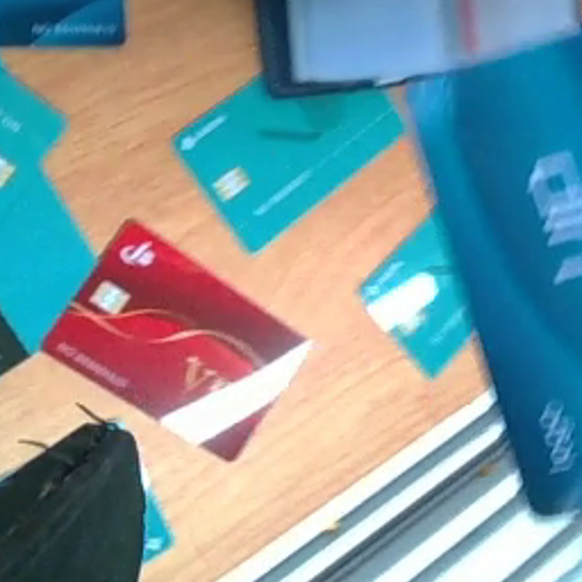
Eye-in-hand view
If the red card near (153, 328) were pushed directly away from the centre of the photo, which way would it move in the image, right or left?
Left
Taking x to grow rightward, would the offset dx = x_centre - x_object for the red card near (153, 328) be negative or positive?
Positive
